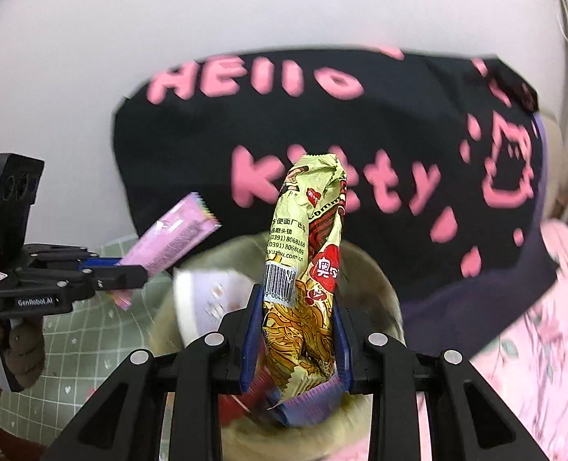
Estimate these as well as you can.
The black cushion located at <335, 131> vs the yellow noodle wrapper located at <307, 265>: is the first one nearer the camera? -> no
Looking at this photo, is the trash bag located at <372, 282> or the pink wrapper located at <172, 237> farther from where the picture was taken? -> the trash bag
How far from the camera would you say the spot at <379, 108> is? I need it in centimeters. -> approximately 27.2 cm
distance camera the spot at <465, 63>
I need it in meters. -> approximately 0.306 m
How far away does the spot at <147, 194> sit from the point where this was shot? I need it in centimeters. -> approximately 29.0 cm
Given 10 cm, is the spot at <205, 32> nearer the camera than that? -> no
